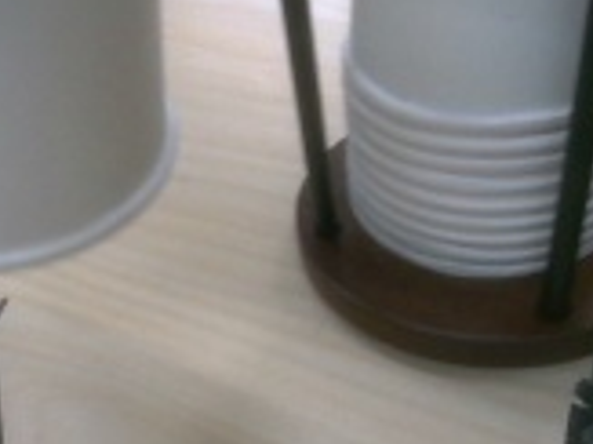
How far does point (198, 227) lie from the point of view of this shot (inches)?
10.0 in
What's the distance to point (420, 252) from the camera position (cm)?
20.9 cm
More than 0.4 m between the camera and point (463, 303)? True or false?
false
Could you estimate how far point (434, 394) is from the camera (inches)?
7.7 in
